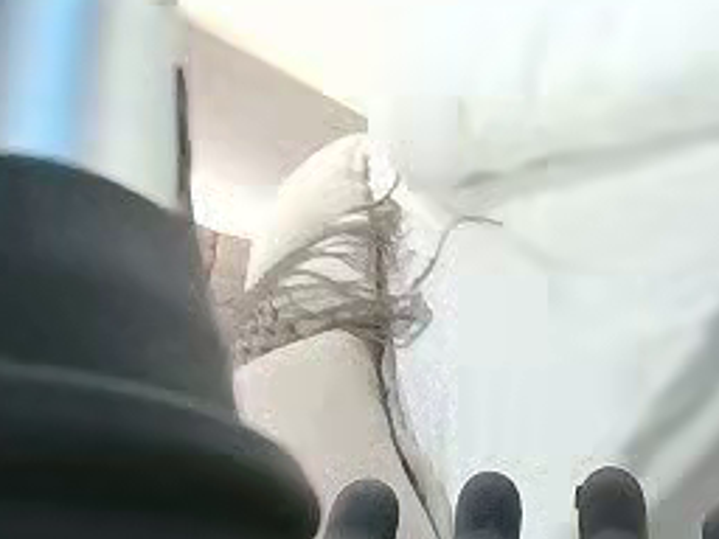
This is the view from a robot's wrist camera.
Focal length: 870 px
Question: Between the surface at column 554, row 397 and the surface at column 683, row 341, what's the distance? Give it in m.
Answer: 0.158 m

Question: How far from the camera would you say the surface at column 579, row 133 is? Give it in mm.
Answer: 861 mm, roughly.

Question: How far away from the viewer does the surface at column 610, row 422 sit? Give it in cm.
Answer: 70.5 cm.

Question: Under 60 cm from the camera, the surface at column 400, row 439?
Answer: No

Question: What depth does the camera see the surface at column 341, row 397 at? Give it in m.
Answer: Looks like 1.160 m.

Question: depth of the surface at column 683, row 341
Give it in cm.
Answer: I'd say 66.6 cm.

